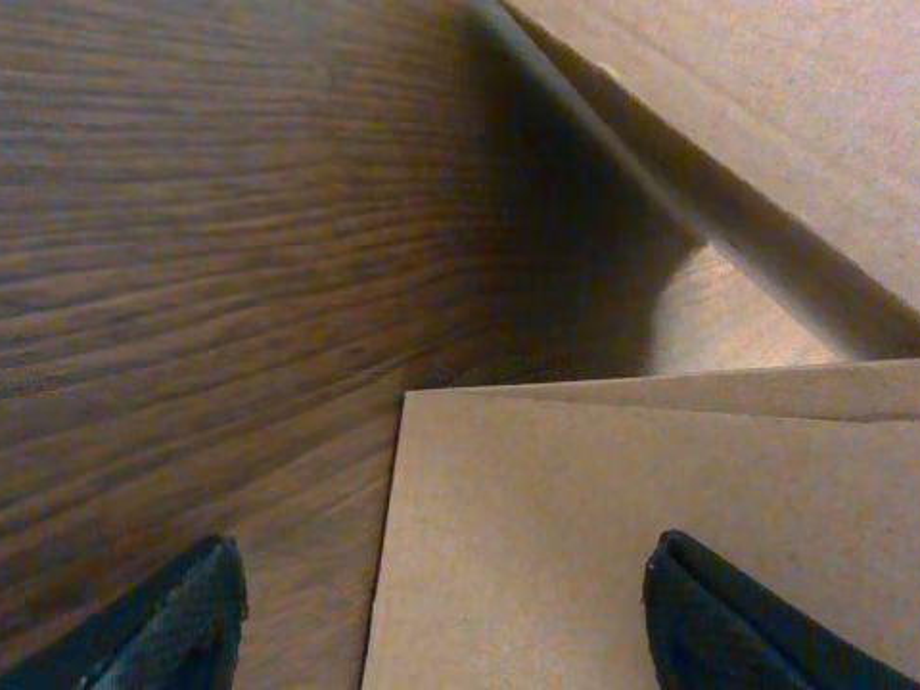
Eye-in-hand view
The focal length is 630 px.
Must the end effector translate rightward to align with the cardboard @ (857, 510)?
yes
